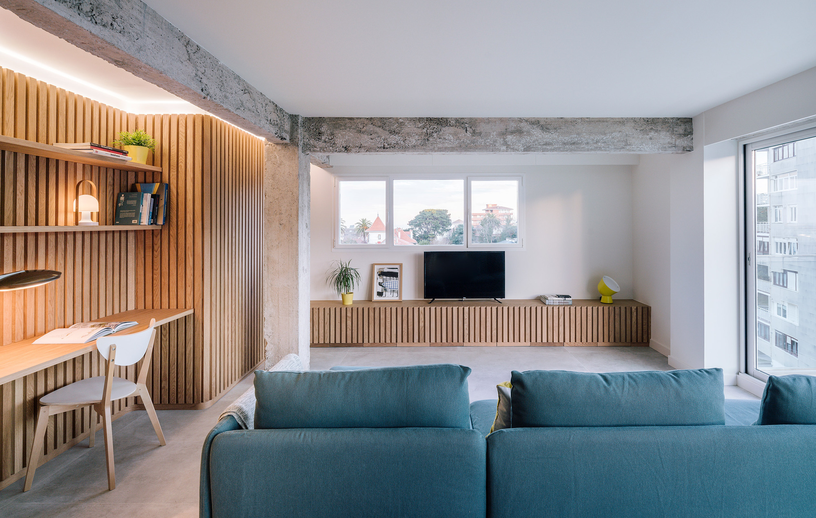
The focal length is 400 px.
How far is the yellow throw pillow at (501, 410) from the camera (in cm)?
171.5
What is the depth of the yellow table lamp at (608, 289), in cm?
548.0
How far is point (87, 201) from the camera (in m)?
2.734
